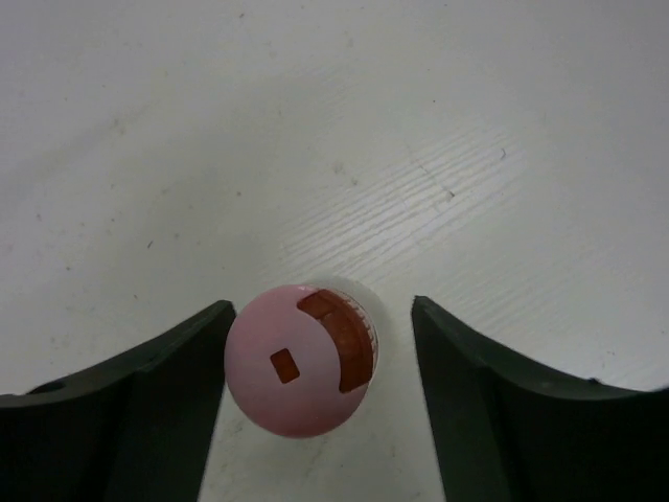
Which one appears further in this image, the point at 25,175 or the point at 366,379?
the point at 25,175

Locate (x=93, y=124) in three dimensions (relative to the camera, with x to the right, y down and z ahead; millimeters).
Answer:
(-155, -83, 260)

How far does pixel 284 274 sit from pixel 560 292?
151 millimetres

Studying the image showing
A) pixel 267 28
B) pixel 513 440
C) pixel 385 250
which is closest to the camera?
pixel 513 440

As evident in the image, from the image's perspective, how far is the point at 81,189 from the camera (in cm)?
25.5

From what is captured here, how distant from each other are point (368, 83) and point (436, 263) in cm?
11.5

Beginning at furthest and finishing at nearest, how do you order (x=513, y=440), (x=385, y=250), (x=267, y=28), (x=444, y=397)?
(x=267, y=28) > (x=385, y=250) > (x=444, y=397) > (x=513, y=440)

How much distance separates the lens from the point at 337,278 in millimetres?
232

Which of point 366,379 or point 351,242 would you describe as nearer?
point 366,379

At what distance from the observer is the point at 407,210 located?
0.765 ft

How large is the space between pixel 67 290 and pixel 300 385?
0.198m

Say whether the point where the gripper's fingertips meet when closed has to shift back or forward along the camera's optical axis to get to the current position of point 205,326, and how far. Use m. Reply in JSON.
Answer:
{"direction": "back", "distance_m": 0.033}

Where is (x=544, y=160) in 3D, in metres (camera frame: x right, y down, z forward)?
(0.117, -0.053, 0.230)

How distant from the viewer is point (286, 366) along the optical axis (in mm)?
124

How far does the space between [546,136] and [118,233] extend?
0.846 ft

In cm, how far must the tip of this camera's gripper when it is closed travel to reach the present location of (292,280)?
8.8

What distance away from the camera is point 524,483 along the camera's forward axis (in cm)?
6.4

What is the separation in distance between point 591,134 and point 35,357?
34.9cm

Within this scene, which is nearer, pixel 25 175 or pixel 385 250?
pixel 385 250

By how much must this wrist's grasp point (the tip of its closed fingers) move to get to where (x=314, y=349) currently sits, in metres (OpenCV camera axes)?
(-0.002, 0.009, -0.026)

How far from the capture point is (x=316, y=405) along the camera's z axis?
4.78 inches

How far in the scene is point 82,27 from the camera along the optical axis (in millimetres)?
271

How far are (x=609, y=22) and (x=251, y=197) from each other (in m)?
0.233

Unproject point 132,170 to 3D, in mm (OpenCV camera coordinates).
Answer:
(-127, -52, 253)

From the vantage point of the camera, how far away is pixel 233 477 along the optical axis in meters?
0.223

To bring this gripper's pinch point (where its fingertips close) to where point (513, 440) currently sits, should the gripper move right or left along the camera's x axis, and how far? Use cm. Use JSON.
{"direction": "right", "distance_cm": 3.2}

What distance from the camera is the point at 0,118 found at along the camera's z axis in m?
0.268
